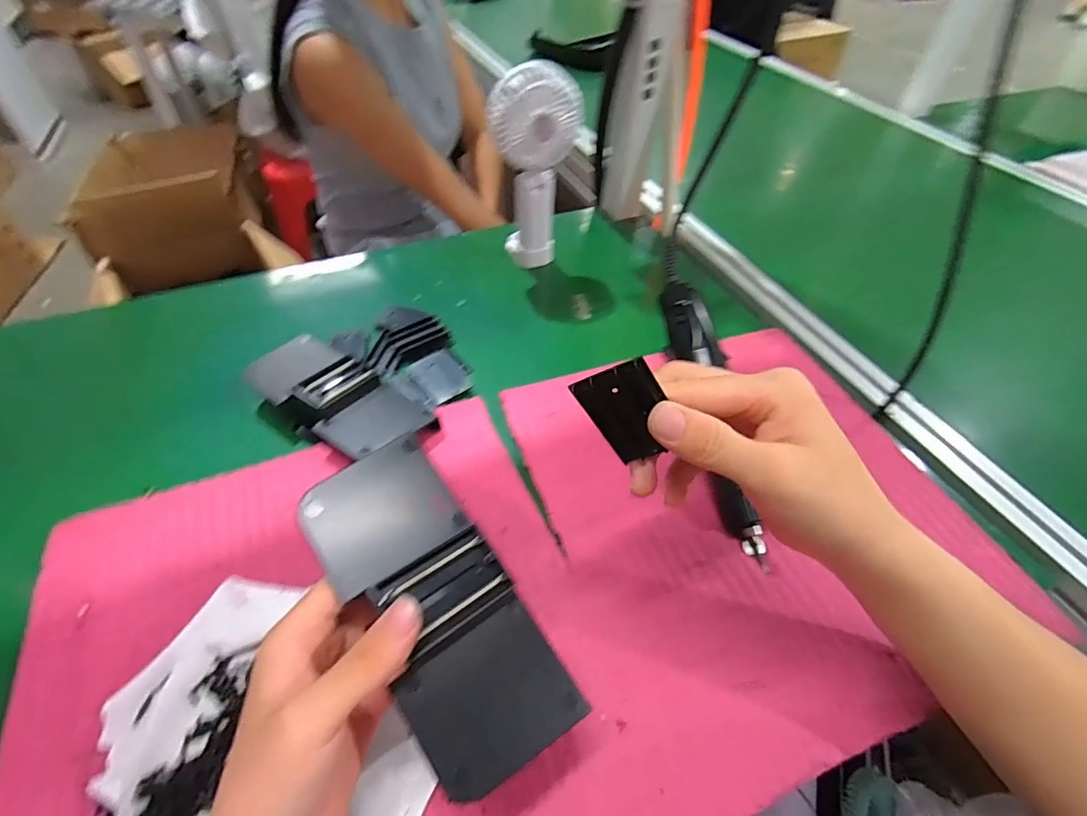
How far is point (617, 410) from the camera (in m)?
0.221
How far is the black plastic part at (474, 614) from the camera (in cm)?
24.3
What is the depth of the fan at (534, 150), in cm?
52.2
